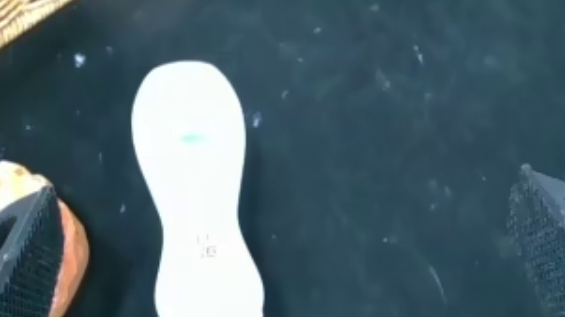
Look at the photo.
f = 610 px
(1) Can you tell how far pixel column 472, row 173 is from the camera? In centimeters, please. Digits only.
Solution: 31.2
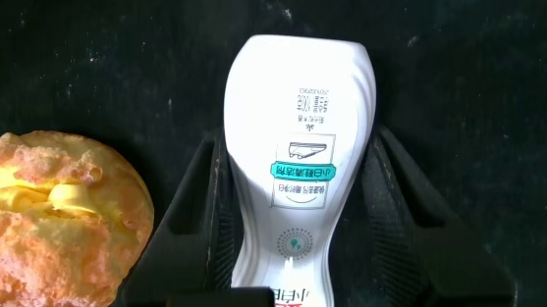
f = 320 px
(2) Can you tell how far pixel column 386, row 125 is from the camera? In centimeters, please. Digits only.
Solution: 12.0
